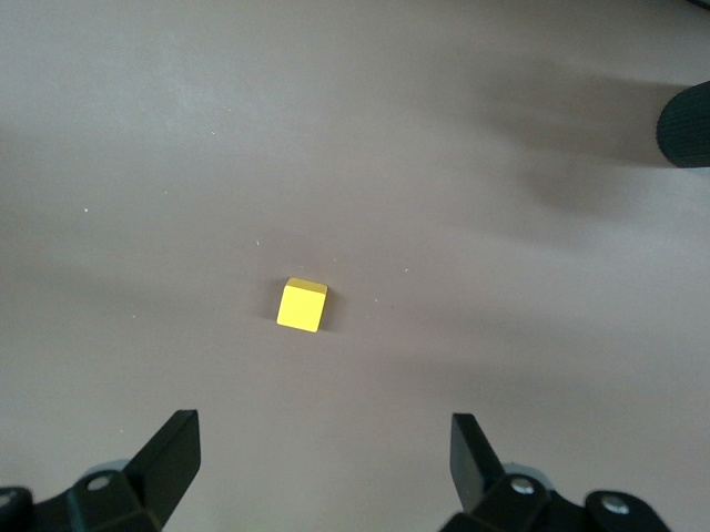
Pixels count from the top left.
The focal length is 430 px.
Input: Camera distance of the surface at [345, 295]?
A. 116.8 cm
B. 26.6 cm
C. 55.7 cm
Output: C
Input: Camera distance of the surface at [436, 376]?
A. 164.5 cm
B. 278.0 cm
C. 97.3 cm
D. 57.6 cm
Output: D
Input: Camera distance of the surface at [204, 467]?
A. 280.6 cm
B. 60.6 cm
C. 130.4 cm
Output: B
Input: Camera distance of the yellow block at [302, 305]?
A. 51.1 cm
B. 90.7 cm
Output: A
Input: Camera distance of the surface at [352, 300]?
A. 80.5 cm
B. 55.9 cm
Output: B
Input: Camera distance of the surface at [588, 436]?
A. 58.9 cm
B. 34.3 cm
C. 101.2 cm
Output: A
